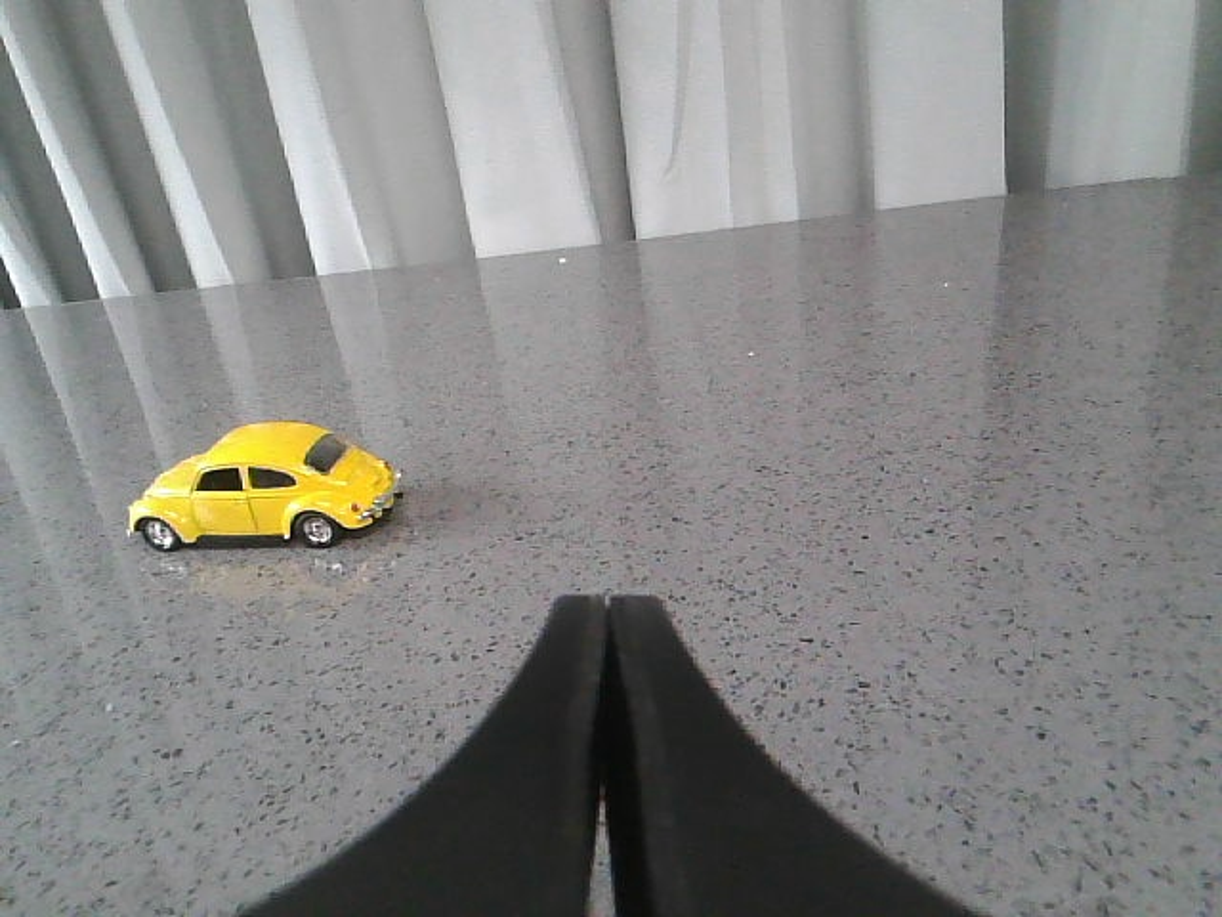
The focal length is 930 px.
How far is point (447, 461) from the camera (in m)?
0.411
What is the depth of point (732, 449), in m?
0.385
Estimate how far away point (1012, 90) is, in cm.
65.1
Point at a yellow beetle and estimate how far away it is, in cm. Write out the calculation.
Pixel: (287, 478)
Edge pixels: (150, 488), (398, 482)
Size in pixels = sqrt((398 - 150)^2 + (488 - 482)^2) = 248 px
Real size: about 9.8 cm
Depth = focal length * real size / size in pixels = 930 * 9.8 / 248 = 36.8 cm
